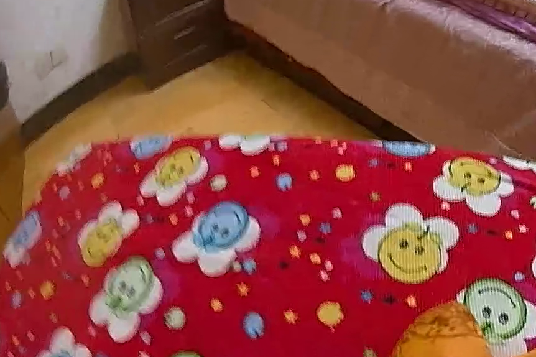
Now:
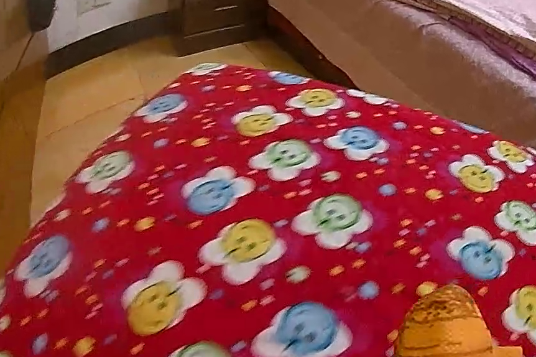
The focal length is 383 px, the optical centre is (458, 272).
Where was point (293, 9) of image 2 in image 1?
[252, 17]
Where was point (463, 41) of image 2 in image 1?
[434, 10]
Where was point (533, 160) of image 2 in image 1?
[513, 181]
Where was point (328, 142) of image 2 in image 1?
[179, 247]
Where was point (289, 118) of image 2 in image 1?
[139, 216]
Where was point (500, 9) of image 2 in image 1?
out of view
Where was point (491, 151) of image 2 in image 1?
[439, 185]
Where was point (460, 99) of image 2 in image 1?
[443, 76]
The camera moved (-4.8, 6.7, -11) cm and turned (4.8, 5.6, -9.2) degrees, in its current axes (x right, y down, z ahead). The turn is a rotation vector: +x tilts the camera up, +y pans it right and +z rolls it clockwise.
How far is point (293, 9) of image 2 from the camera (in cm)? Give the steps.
Same point in image 1: (252, 17)
Lens distortion: too large to triangulate
Depth ≈ 108.8 cm
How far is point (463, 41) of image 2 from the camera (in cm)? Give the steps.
Same point in image 1: (434, 10)
Lens distortion: too large to triangulate
Depth ≈ 81.3 cm
